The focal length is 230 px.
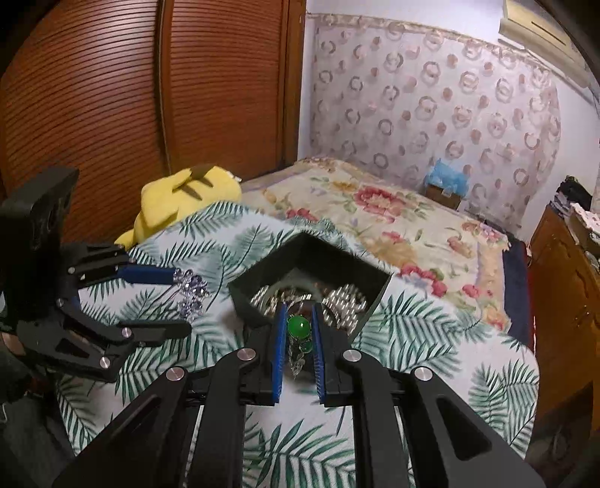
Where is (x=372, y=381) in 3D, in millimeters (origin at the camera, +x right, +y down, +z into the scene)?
(24, 42, 65)

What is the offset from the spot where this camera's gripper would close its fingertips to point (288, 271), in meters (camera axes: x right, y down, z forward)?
(-0.015, -0.013, 0.182)

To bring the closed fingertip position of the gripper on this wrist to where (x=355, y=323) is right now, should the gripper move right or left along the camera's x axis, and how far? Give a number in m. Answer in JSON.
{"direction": "right", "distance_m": 0.061}

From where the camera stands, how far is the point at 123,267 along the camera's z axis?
0.16m

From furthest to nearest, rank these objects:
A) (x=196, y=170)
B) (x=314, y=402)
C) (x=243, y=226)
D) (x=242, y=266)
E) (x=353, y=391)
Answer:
(x=196, y=170) → (x=243, y=226) → (x=242, y=266) → (x=314, y=402) → (x=353, y=391)

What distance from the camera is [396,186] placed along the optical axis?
1.25 meters

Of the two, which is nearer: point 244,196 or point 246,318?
point 246,318

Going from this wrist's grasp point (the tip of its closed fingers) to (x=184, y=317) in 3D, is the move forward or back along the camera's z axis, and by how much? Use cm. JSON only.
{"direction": "forward", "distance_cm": 2.1}

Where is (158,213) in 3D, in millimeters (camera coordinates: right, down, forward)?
(-395, -112, 558)

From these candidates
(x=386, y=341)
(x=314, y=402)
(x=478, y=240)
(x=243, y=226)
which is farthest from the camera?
(x=478, y=240)

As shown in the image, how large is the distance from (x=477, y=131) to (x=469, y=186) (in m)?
0.48

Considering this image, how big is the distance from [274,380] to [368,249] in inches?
30.14

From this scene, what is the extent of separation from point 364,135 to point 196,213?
189.3 cm

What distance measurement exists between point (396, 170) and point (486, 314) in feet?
5.28

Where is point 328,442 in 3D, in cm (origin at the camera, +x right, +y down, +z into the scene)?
(2.7, 17.2, 15.7)

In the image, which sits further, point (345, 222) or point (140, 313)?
point (345, 222)

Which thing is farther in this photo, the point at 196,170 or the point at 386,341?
the point at 196,170

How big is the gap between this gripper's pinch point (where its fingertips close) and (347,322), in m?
0.13

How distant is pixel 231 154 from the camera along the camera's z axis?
1051mm

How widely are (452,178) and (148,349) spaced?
6.752ft

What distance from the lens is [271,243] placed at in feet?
1.21

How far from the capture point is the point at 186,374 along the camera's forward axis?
0.07 meters

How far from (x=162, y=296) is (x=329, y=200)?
0.92 m

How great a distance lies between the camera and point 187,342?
0.753ft

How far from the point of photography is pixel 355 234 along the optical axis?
0.88 meters

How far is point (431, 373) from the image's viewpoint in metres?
0.06

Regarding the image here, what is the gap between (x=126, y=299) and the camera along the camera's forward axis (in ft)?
0.86
